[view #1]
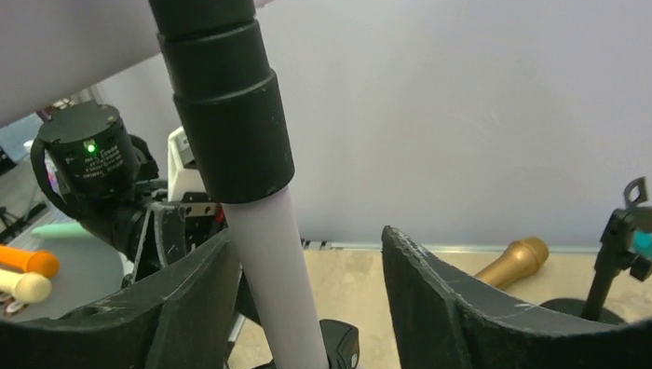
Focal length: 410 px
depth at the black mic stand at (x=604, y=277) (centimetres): 41.1
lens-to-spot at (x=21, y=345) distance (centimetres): 4.1
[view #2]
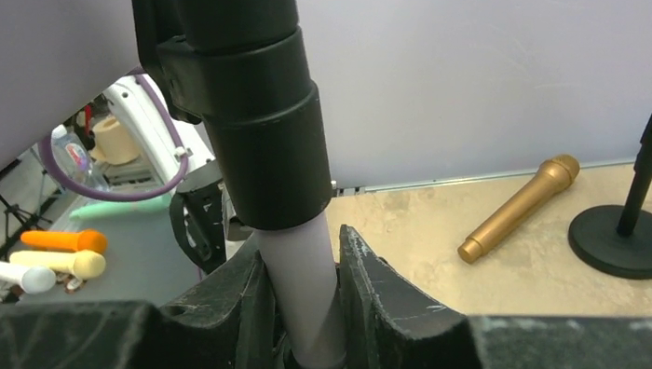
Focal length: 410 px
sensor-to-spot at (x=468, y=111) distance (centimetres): 66.1
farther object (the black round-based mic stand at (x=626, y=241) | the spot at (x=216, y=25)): black round-based mic stand at (x=626, y=241)
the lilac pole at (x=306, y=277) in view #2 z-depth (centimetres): 10.2
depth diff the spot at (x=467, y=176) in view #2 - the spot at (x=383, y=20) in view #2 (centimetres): 14.4
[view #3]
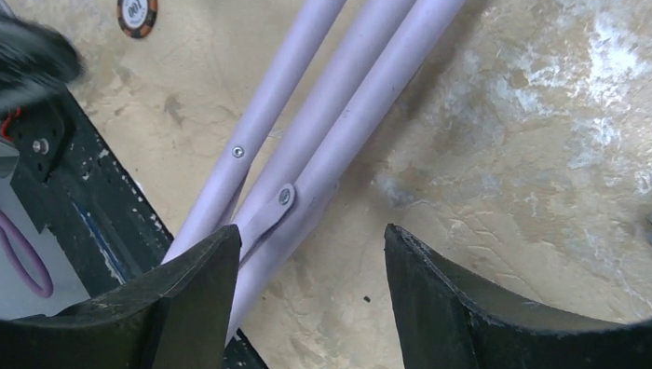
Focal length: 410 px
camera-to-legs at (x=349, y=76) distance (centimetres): 15.2
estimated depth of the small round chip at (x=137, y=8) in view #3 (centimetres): 27.0
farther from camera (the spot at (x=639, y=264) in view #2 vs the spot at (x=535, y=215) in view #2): spot at (x=535, y=215) in view #2
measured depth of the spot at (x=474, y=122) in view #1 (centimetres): 58.3
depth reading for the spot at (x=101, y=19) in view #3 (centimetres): 29.4
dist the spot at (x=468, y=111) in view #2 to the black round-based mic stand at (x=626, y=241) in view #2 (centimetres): 28.2
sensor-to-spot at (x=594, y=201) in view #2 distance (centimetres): 57.7
